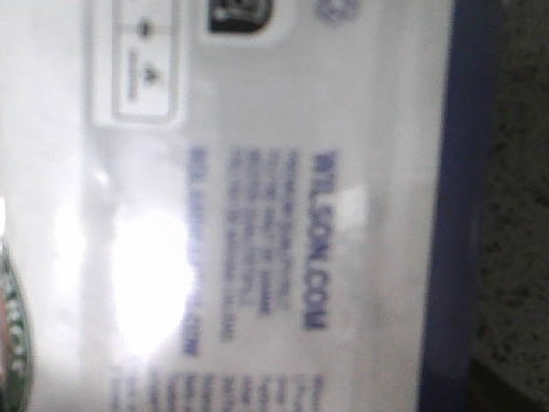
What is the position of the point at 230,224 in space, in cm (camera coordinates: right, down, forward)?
(-0.5, 0.2, 6.6)

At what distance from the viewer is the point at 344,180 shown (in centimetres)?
6.7

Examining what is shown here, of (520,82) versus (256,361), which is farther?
(520,82)

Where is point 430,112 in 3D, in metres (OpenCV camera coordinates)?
(0.016, -0.010, 0.068)

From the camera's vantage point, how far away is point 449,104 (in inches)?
2.68

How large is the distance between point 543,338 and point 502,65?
5.8cm

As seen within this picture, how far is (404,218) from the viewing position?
0.069 metres

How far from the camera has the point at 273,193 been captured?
2.60 inches

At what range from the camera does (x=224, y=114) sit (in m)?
0.065

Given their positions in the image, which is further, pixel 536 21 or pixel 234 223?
pixel 536 21

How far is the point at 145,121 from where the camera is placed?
64 mm

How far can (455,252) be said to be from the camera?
72 mm

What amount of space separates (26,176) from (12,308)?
0.049 ft

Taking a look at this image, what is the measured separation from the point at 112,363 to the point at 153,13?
0.037 metres

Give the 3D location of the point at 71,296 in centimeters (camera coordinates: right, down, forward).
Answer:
(-2.2, 1.0, 6.7)

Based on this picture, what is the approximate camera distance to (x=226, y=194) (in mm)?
66

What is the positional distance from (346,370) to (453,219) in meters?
0.020

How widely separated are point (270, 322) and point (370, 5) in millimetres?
34

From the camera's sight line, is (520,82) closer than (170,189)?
No

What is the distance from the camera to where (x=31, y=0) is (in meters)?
0.063

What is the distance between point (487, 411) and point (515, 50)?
8.1cm
